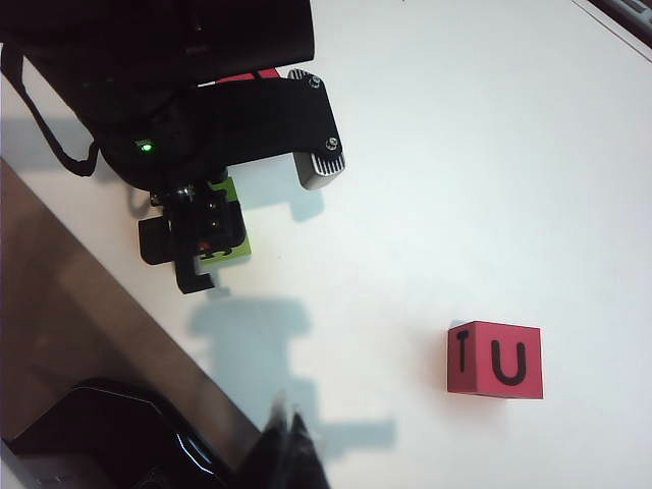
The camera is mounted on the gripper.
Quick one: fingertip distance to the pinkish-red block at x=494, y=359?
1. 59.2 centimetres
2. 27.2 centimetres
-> 2
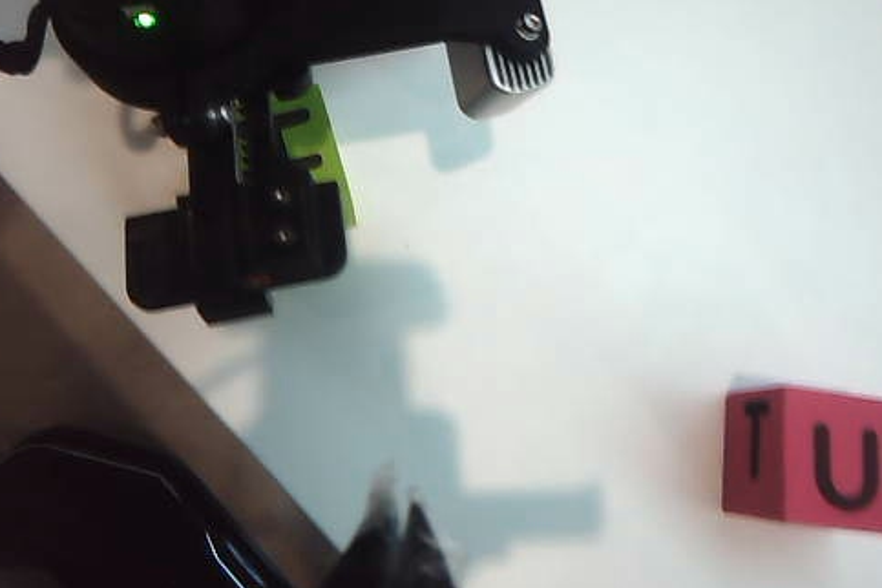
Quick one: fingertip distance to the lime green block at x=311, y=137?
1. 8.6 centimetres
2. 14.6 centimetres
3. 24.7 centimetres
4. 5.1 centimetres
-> 3
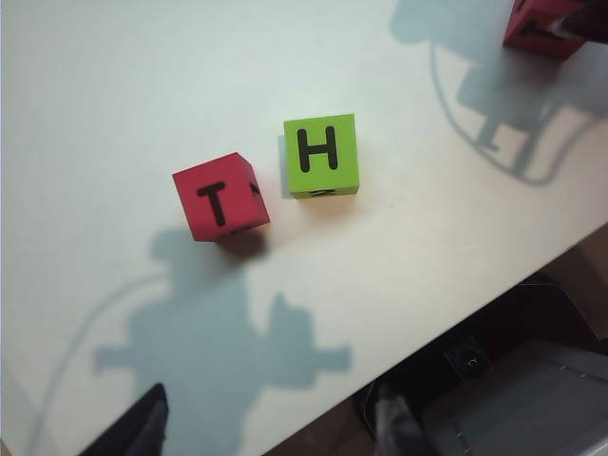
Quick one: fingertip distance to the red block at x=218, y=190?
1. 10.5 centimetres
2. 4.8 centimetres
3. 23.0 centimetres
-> 3
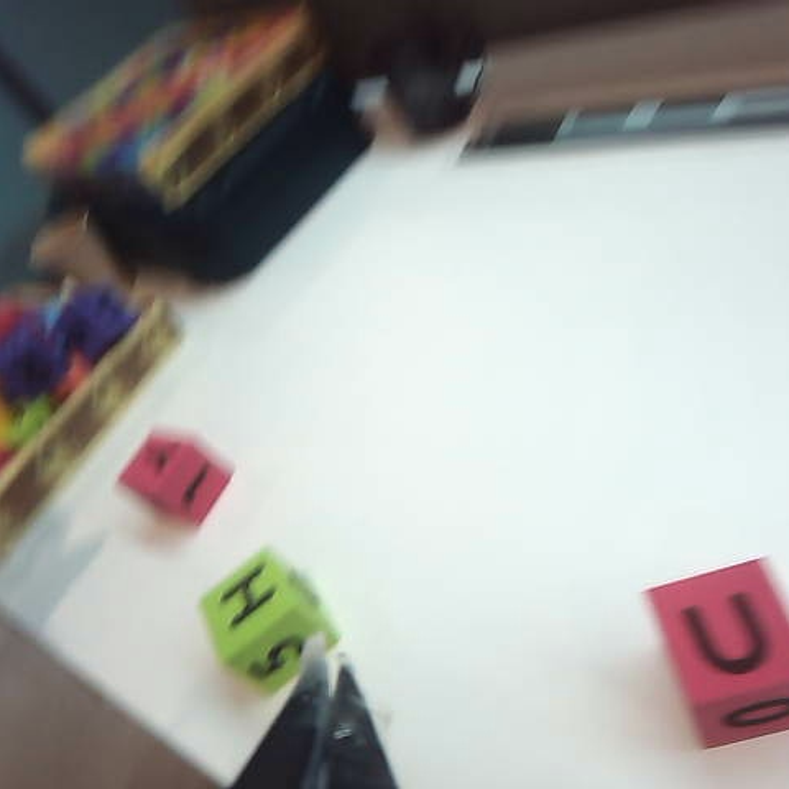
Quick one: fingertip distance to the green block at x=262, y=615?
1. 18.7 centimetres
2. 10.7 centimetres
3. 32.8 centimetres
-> 3
